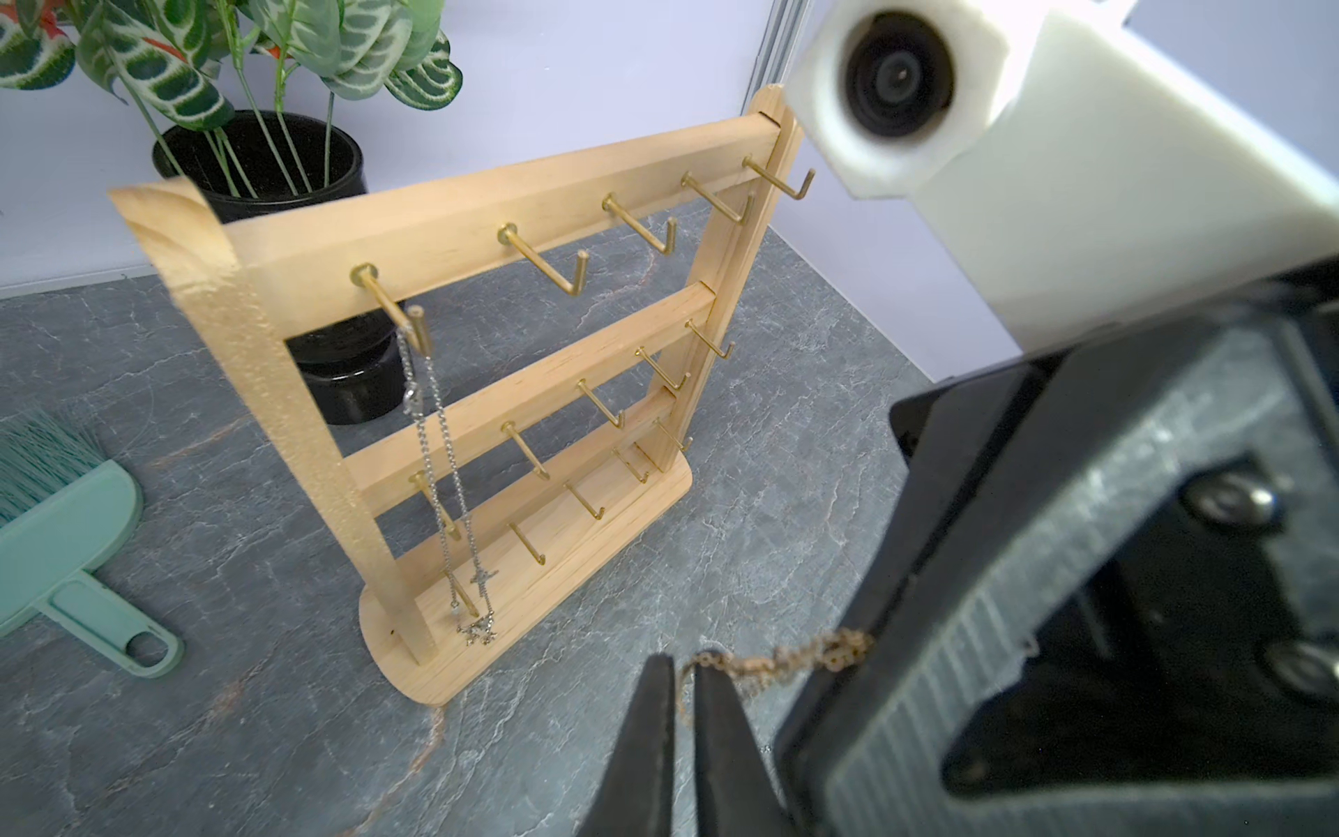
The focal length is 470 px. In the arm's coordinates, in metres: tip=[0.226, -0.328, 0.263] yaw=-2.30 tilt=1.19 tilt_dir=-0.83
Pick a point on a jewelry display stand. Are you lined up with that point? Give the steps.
Jewelry display stand: at (464, 231)
Going straight down, the gripper lands at: (570, 789)
Error right in the image ≈ -0.065 m
Error up in the image ≈ 0.097 m
Image right, in the arm's axes = (cos(yaw), sin(yaw)) = (cos(-2.30), sin(-2.30)) = (-0.666, -0.746)
Image up, in the arm's axes = (-sin(yaw), cos(yaw)) = (0.746, -0.666)
Move = error right * image right + error up * image up = -0.065 * (-0.666, -0.746) + 0.097 * (0.746, -0.666) = (0.116, -0.016) m
Target = tip + move = (0.226, -0.328) + (0.116, -0.016) = (0.342, -0.344) m
Distance to move = sqrt(0.116^2 + (-0.016)^2) = 0.117 m
Lined up (within 0.02 m)? 0.117 >= 0.02, so no
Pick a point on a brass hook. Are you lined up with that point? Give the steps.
Brass hook: at (390, 305)
Going straight down, the gripper lands at: (570, 789)
Error right in the image ≈ -0.074 m
Error up in the image ≈ 0.068 m
Image right, in the arm's axes = (cos(yaw), sin(yaw)) = (cos(-2.30), sin(-2.30)) = (-0.666, -0.746)
Image up, in the arm's axes = (-sin(yaw), cos(yaw)) = (0.746, -0.666)
Move = error right * image right + error up * image up = -0.074 * (-0.666, -0.746) + 0.068 * (0.746, -0.666) = (0.100, 0.010) m
Target = tip + move = (0.226, -0.328) + (0.100, 0.010) = (0.326, -0.318) m
Distance to move = sqrt(0.100^2 + 0.010^2) = 0.100 m
Lined up (within 0.02 m)? 0.100 >= 0.02, so no
